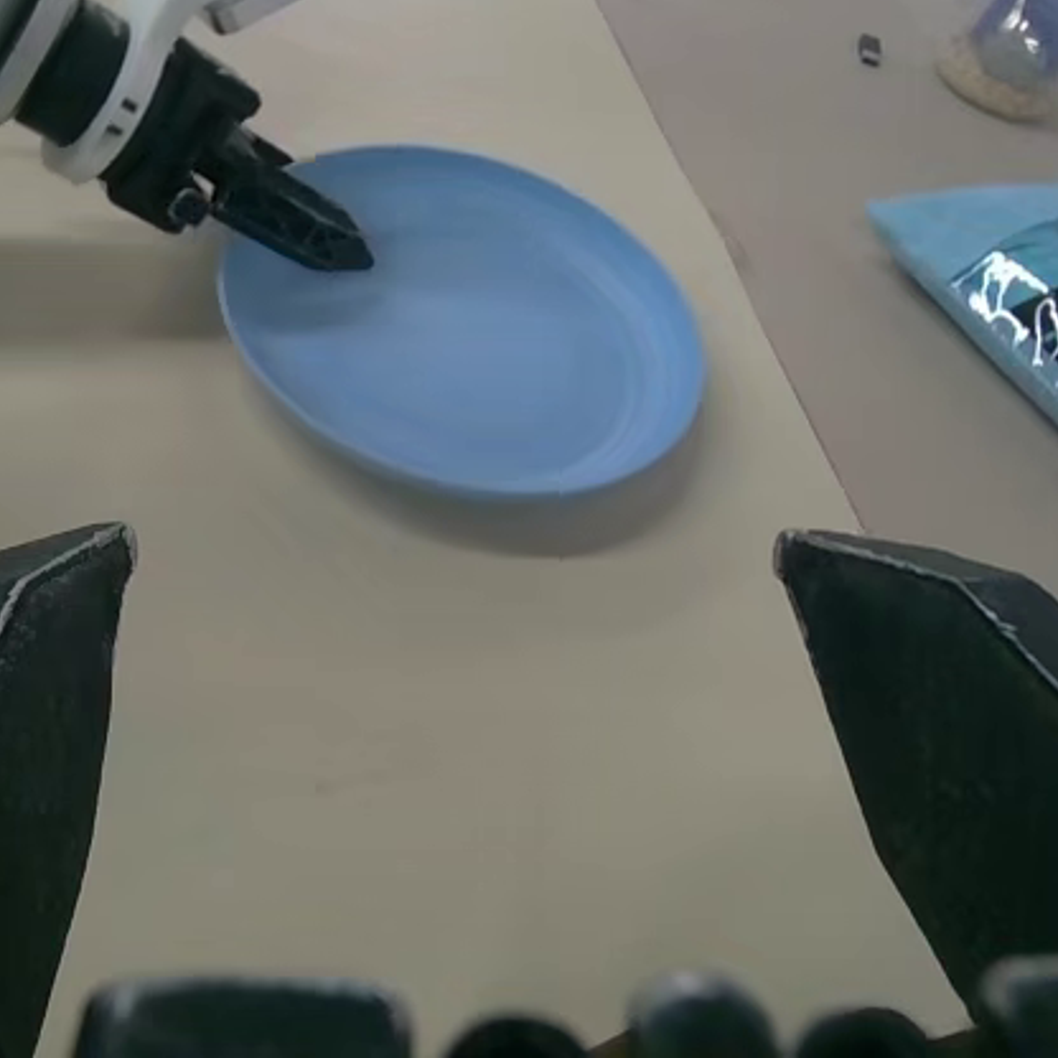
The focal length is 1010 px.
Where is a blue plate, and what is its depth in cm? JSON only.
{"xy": [476, 334], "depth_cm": 40.2}
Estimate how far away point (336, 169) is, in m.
0.415
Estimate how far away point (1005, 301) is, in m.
0.449
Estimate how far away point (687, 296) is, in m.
0.461
